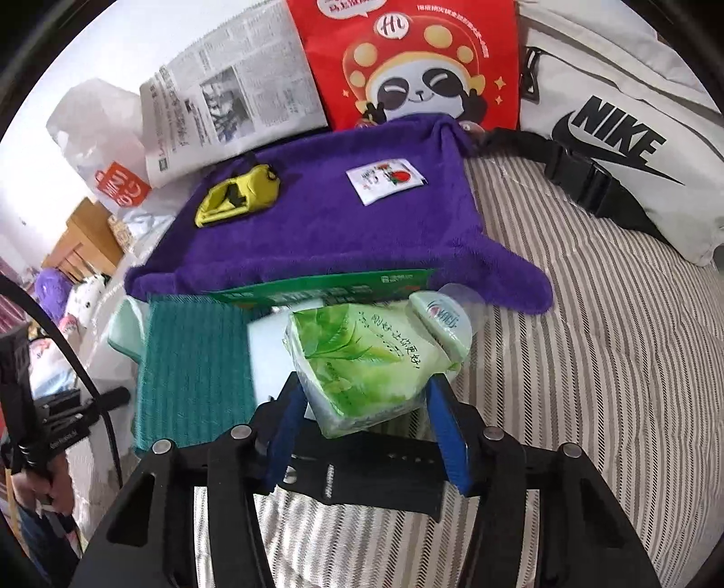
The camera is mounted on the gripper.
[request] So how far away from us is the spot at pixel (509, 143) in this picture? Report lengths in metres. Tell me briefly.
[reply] Looking through the camera, the spot at pixel (509, 143) is about 0.240 metres away.
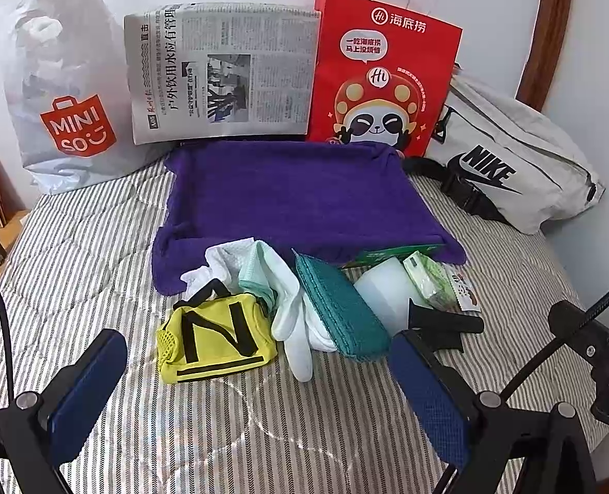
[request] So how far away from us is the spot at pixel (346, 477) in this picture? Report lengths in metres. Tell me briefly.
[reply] Looking through the camera, the spot at pixel (346, 477) is about 0.215 metres away.
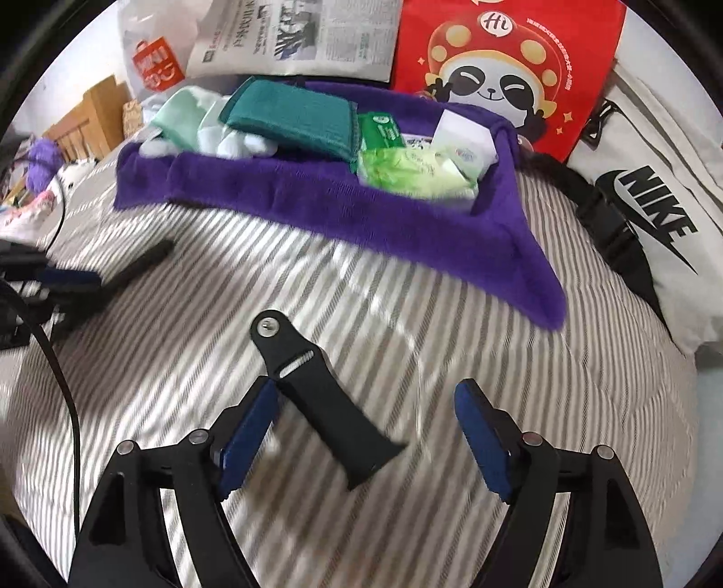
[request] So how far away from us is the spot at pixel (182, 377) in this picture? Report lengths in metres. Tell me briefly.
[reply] Looking through the camera, the spot at pixel (182, 377) is about 0.114 metres away.
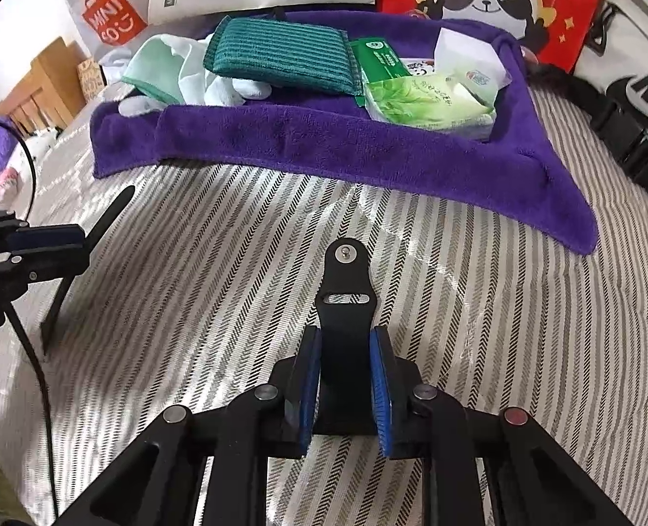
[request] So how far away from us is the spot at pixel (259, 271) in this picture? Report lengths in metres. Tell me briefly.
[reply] Looking through the camera, the spot at pixel (259, 271) is about 0.148 metres away.
